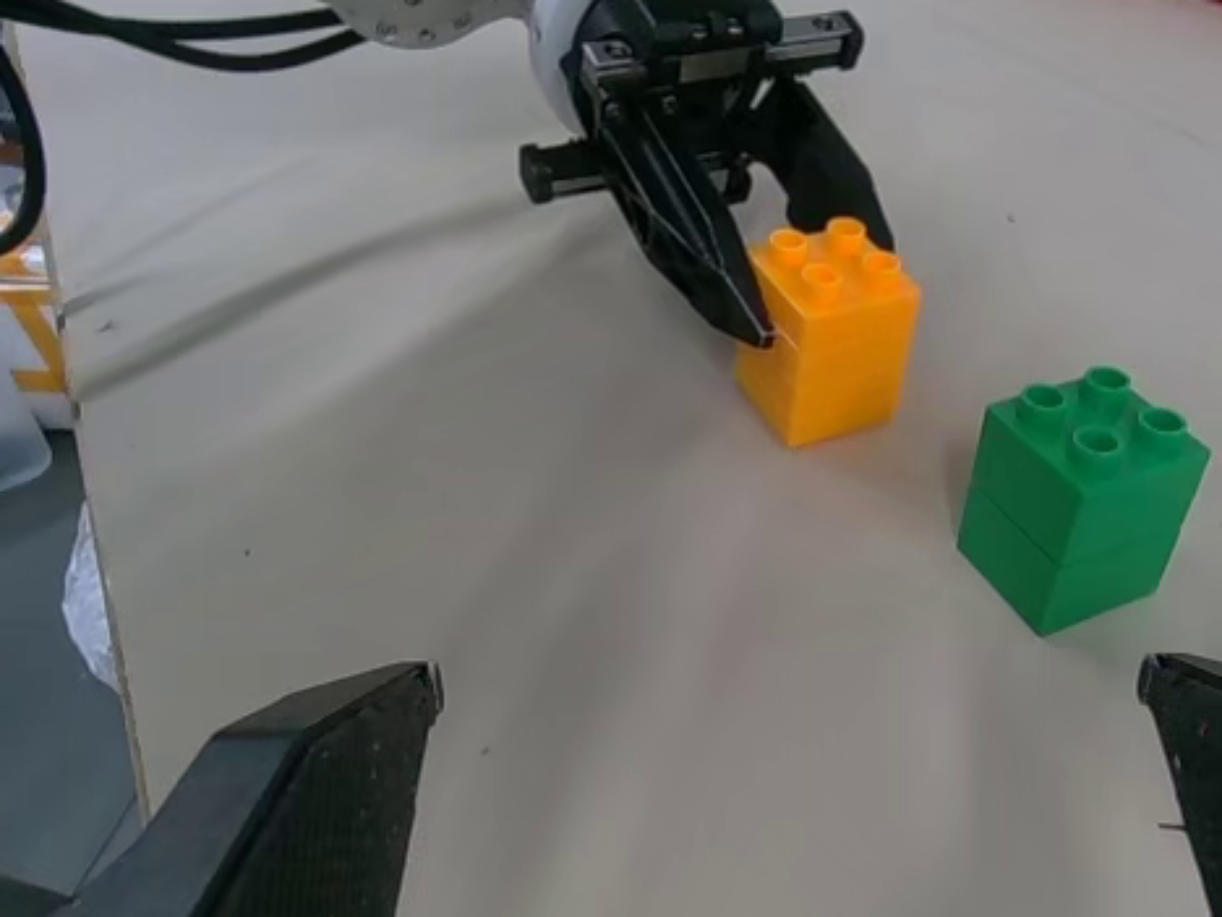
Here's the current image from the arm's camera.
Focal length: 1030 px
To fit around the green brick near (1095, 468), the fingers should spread 0.043 metres.
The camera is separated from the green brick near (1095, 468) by 0.191 metres.
